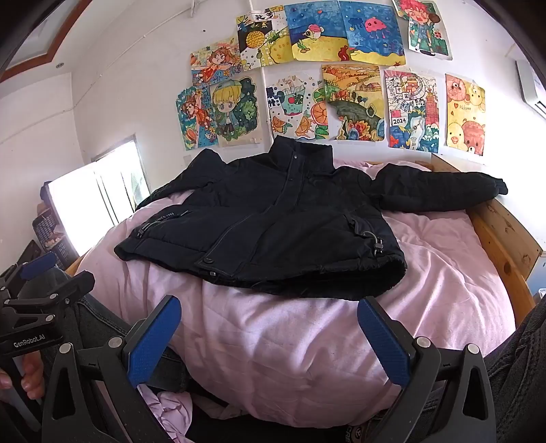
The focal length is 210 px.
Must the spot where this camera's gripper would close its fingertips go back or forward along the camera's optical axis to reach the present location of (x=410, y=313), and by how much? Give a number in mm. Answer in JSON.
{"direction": "forward", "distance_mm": 98}

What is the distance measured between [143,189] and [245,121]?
869 millimetres

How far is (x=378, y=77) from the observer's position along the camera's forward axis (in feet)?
1.948

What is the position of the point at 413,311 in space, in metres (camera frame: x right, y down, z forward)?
(0.200, 0.107, 0.228)

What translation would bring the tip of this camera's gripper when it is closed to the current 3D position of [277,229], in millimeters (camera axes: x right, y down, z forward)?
(9, -44, 138)

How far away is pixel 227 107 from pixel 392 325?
1.007 meters

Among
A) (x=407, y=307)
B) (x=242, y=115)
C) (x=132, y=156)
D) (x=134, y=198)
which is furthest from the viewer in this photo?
(x=134, y=198)

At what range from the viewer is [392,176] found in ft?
1.771

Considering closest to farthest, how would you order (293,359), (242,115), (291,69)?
(293,359), (291,69), (242,115)

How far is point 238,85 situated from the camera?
747 mm

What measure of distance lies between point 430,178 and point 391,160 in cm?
33.8

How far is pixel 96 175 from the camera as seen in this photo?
1152 millimetres

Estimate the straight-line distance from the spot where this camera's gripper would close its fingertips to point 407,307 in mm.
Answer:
231

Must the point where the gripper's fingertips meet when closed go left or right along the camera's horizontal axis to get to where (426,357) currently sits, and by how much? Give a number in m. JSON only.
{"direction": "right", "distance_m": 0.055}

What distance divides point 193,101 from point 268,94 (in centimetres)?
37.6

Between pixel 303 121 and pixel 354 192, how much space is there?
446mm

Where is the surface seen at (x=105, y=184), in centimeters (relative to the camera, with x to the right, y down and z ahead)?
(-133.3, -40.8, 127.2)

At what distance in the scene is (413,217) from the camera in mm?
462

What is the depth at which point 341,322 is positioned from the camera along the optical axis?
0.204 meters

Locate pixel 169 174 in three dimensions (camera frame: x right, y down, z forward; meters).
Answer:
(-0.598, -0.363, 1.107)

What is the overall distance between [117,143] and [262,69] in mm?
1058

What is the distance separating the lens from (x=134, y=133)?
0.972 meters

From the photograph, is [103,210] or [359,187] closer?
[359,187]

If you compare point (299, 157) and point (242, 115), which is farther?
point (242, 115)

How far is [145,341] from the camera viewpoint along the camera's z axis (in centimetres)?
6.7

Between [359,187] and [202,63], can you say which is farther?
[202,63]

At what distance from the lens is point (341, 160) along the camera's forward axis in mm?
820
